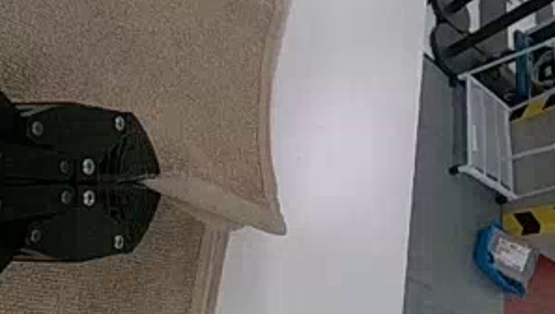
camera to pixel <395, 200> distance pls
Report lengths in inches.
15.0
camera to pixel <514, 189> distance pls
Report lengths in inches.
77.9
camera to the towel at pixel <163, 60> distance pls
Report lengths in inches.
11.3
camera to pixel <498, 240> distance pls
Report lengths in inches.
69.8
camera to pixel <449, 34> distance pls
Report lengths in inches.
86.1
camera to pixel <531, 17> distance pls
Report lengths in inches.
110.1
